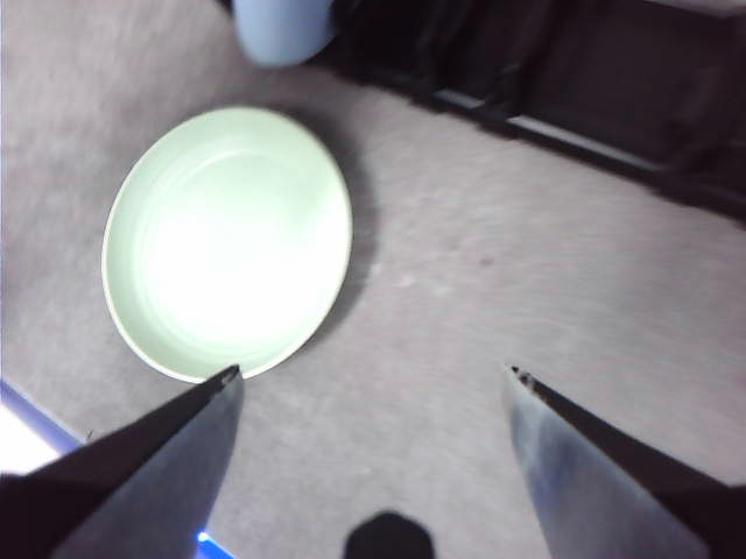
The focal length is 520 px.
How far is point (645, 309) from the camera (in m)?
0.308
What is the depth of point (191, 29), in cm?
44.9
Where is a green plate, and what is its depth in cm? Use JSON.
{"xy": [229, 238], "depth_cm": 39.9}
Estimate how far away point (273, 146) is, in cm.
39.1
